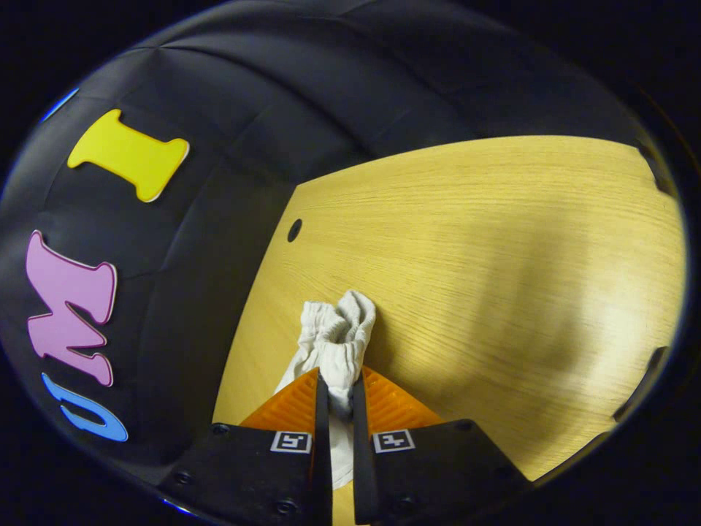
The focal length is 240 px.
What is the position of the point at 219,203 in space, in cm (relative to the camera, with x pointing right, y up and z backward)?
(-31.5, 16.7, -48.8)

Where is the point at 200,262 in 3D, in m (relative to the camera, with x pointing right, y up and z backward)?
(-0.360, 0.003, -0.481)

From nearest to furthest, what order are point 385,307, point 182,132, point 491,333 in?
1. point 491,333
2. point 385,307
3. point 182,132

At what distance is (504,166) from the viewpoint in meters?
0.14

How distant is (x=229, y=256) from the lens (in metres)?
0.53

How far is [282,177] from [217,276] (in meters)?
0.35

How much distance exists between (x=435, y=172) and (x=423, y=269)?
0.11 metres

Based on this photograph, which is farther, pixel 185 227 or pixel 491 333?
pixel 185 227

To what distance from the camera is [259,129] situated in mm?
503

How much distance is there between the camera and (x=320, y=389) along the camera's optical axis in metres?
0.10

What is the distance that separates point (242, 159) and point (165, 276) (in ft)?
1.25

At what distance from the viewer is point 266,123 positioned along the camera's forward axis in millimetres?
511

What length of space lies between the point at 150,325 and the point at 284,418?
1.891ft

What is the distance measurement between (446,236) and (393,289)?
6.4 centimetres

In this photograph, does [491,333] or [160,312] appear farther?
[160,312]

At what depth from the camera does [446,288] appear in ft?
0.48

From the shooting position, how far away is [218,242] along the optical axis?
0.51 m

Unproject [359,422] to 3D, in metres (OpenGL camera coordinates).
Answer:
(0.005, -0.071, -0.072)

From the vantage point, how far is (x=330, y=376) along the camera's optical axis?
0.11 meters

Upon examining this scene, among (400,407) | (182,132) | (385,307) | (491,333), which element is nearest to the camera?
(400,407)

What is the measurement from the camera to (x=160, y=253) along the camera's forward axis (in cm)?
40.8

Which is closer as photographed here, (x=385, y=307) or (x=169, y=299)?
(x=385, y=307)

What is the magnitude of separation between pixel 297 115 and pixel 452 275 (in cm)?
69.7
